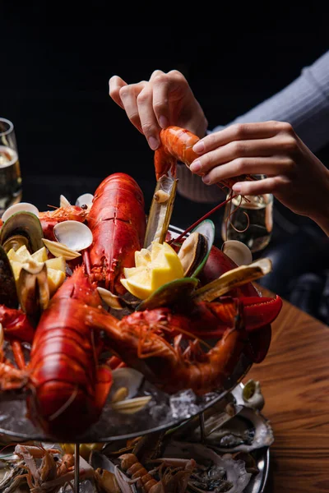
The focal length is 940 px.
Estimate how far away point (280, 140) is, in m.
1.173
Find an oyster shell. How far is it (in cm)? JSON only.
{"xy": [243, 433], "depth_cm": 123.2}
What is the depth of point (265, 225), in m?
1.468
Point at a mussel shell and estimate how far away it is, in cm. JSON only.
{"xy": [169, 294], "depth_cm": 101.0}
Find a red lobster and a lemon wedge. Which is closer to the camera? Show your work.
Red lobster: pixel (115, 229), depth ≈ 120.0 cm
Lemon wedge: pixel (152, 269), depth ≈ 102.9 cm
Depths: 102.9 < 120.0
Closer: lemon wedge
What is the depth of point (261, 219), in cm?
146.4
